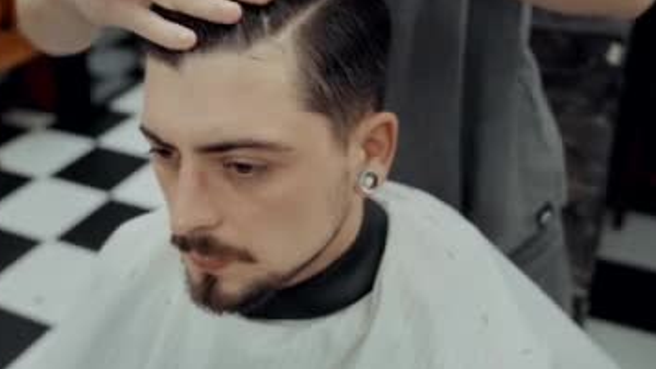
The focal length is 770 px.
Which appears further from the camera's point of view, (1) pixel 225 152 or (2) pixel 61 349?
(2) pixel 61 349

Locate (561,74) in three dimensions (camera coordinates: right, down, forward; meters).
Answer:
(0.61, -0.29, 2.03)

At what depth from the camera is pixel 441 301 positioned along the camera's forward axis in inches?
36.5

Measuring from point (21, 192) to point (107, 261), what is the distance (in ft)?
7.83

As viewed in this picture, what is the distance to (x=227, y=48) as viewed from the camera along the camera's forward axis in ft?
2.32

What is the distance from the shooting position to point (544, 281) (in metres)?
1.10

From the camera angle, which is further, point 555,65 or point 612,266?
point 612,266

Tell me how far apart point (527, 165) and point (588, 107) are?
1163mm

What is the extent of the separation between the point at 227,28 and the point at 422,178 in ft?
1.26

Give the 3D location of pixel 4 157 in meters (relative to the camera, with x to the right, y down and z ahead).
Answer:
(-1.53, -0.13, 3.57)

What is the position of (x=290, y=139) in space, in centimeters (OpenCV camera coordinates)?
(-4, -4, 73)

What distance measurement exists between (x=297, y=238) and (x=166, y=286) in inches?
14.0

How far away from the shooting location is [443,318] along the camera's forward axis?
0.92m

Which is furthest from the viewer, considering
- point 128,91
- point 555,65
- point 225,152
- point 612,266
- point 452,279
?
point 128,91

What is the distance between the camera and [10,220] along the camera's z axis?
309 cm

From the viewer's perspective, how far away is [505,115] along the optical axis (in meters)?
0.93

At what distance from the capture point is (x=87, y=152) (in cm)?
363

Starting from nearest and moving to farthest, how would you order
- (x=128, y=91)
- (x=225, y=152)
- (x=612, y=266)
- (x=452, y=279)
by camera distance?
1. (x=225, y=152)
2. (x=452, y=279)
3. (x=612, y=266)
4. (x=128, y=91)

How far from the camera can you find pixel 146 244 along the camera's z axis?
111cm

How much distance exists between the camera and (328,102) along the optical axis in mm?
749

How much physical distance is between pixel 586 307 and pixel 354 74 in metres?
1.95

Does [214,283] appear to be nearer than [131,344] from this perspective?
Yes

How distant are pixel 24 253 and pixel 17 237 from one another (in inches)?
5.4
